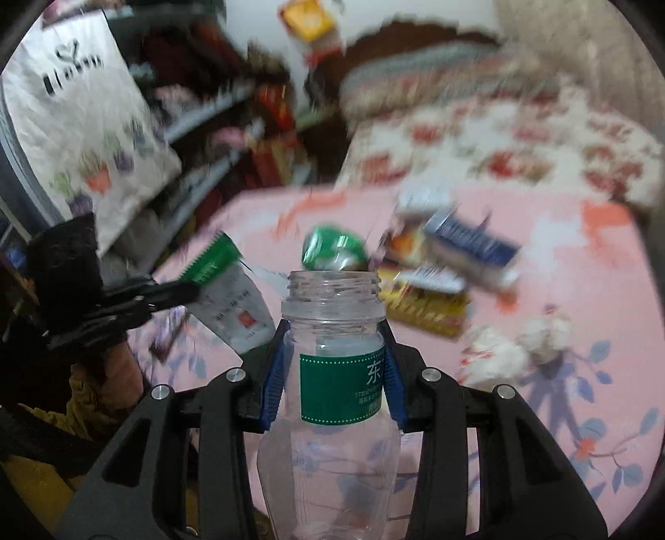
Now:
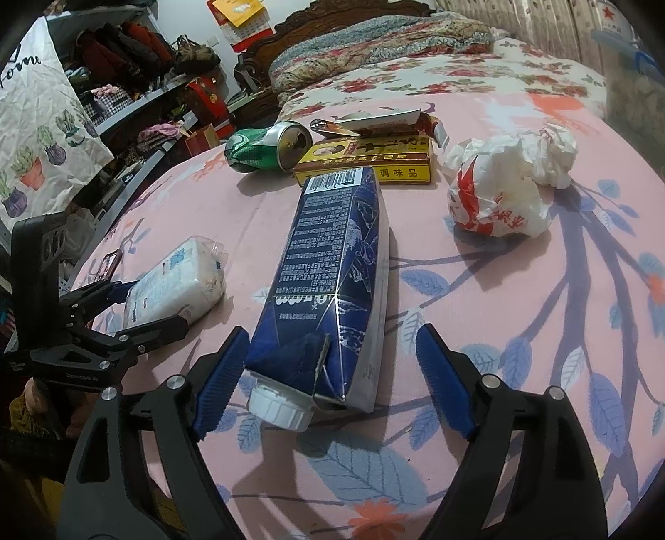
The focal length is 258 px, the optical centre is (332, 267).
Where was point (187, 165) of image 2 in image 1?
[258, 205]
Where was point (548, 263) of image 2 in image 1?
hidden
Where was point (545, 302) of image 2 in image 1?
hidden
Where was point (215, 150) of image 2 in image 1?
[287, 198]
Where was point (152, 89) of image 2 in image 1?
[221, 95]
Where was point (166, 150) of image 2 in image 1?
[234, 165]
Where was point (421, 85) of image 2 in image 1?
[486, 149]
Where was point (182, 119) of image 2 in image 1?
[250, 125]
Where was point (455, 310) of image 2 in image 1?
hidden
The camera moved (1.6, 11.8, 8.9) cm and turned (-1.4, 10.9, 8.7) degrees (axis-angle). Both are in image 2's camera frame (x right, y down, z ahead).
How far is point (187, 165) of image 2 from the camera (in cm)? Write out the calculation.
Same point in image 1: (258, 205)
Lens distortion: too large to triangulate
Estimated depth ≈ 56.4 cm
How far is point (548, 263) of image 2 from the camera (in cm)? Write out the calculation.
Same point in image 1: hidden, so can't triangulate
Estimated depth ≈ 11.5 cm
